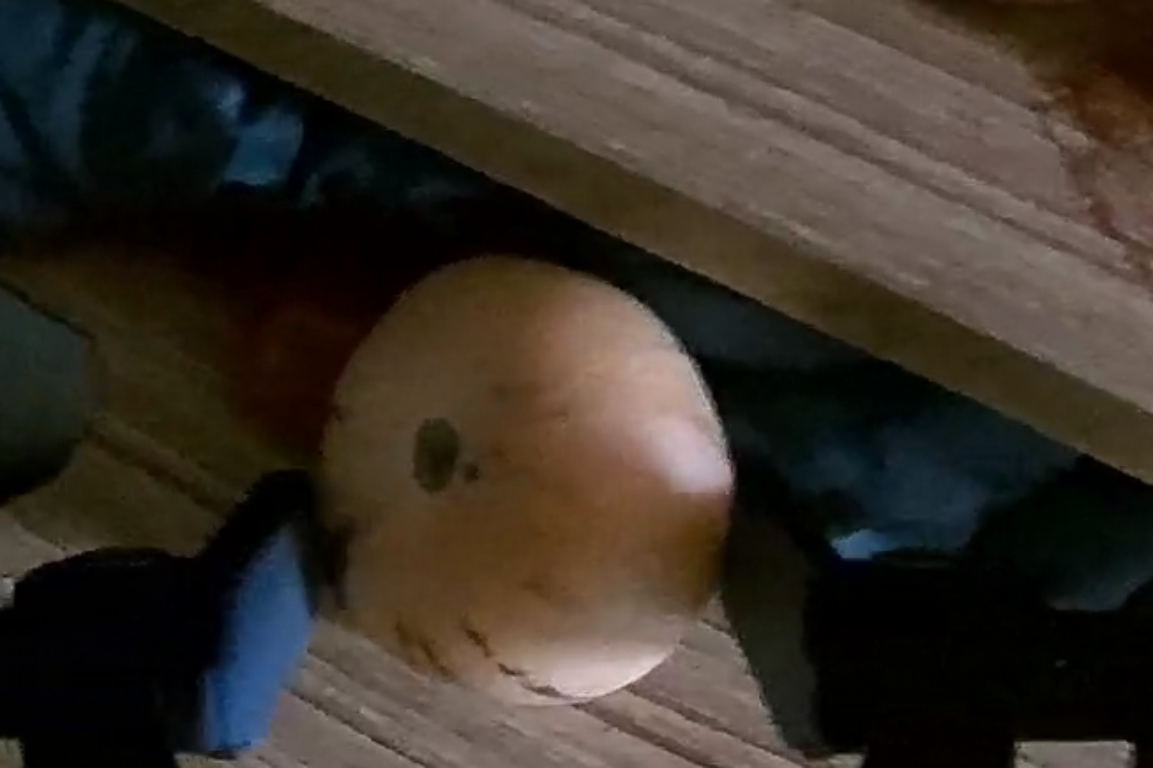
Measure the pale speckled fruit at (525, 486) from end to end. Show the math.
Physical span: about 4.5 cm
Edges: (474, 687), (580, 275)
Apparent span = sqrt((580 - 474)^2 + (687 - 275)^2) = 425 px
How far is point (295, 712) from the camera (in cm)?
15.5
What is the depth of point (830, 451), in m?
0.16
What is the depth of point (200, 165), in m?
0.16
